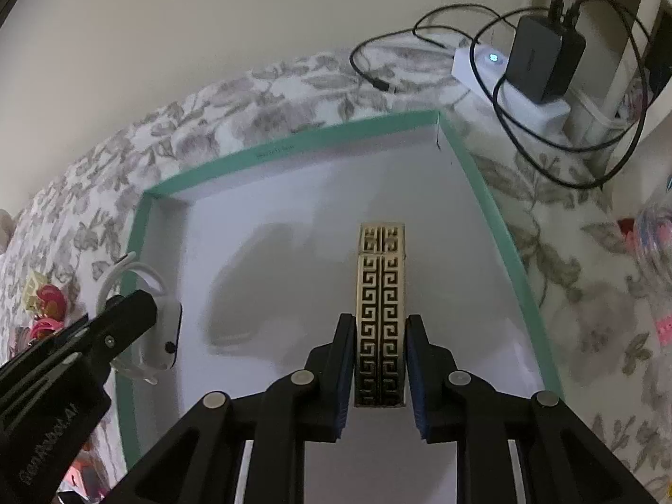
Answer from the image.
### Listing them left to right as the camera sees them, which should I name first, the gold patterned bar or the charger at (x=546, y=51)?
the gold patterned bar

### After spinning the image a full circle, would the charger lie left or right of centre?
right

